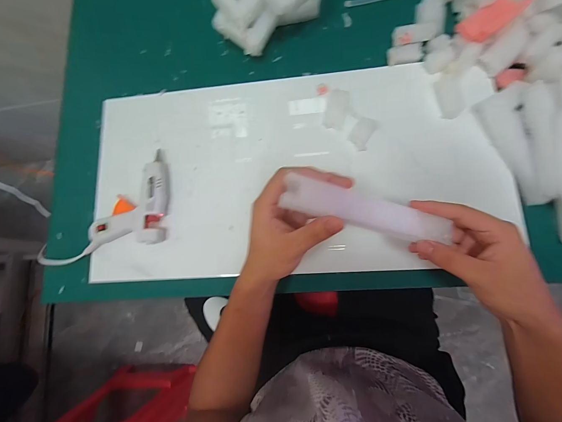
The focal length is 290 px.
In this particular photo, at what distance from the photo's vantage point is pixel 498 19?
1.323ft

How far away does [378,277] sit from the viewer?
416mm

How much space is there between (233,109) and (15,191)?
1.125m

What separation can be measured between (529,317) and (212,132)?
42.8cm

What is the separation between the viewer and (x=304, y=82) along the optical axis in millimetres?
445

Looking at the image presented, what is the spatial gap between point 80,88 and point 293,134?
36.1 cm

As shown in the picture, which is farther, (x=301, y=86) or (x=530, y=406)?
(x=301, y=86)

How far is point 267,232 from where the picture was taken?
279 mm

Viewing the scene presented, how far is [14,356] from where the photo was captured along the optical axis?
1050 mm

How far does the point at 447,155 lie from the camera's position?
1.338 feet

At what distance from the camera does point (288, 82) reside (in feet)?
1.480

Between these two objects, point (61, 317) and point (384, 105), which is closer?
point (384, 105)

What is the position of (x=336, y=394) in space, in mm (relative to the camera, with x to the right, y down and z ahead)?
(60, 202, 323)

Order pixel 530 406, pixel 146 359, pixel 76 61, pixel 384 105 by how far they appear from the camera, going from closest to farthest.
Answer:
pixel 530 406 → pixel 384 105 → pixel 76 61 → pixel 146 359

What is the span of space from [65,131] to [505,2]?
0.677m

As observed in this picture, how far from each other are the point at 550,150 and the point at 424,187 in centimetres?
14.0

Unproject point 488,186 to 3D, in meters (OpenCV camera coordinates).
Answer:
(0.271, -0.032, 0.390)

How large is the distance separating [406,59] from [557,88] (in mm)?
180

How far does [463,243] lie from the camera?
305 millimetres

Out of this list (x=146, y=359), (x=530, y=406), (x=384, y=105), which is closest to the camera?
(x=530, y=406)

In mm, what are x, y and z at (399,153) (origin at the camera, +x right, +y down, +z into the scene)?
(169, -82, 420)

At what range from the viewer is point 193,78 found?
48.7 centimetres
